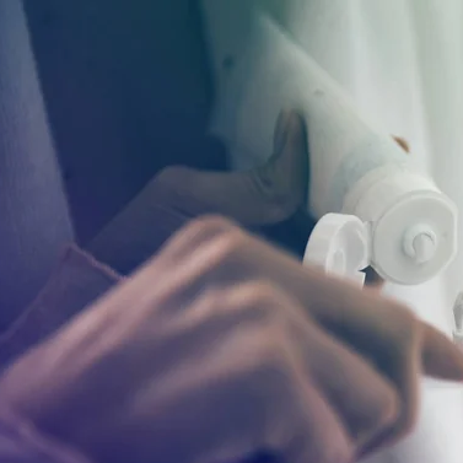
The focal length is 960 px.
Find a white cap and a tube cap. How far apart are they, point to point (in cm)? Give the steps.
White cap: pixel (388, 230), depth ≈ 33.4 cm
Tube cap: pixel (339, 247), depth ≈ 32.7 cm
Difference in the image plane ≈ 1.8 cm
Depth difference = 33.4 - 32.7 = 0.7 cm
Total distance = sqrt(difference in the image plane^2 + depth difference^2) = sqrt(1.8^2 + 0.7^2) = 1.9 cm
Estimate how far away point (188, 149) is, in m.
0.355
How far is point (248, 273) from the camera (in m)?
0.274
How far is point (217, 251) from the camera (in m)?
0.274
